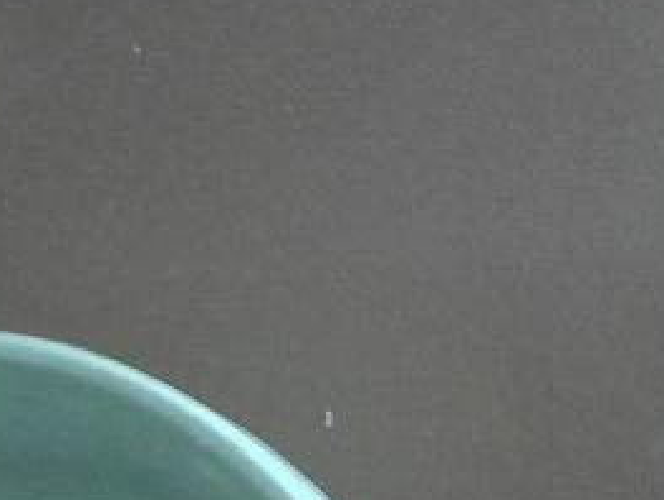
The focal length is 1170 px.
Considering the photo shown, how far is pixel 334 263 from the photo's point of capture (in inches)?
8.21

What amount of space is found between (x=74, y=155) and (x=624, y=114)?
0.324ft

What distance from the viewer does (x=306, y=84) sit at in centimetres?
20.9

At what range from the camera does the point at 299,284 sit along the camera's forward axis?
0.685 ft

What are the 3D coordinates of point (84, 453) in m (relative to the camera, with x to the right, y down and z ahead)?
(-0.041, 0.034, 0.196)

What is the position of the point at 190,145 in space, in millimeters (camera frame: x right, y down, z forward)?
(-25, -19, 210)

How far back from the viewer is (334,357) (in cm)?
20.8

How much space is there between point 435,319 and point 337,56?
5.0cm

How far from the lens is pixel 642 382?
0.676ft

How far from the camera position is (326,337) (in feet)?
0.684

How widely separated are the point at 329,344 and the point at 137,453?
38 mm

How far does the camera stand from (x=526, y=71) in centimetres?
20.7

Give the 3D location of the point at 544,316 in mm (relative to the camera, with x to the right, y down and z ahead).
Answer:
(38, 12, 207)

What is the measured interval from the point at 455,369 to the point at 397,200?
1.25 inches

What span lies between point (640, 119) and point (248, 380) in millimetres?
84

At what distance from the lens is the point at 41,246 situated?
0.211 m

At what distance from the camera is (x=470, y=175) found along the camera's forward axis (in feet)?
0.681

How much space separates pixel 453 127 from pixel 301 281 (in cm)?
3.9
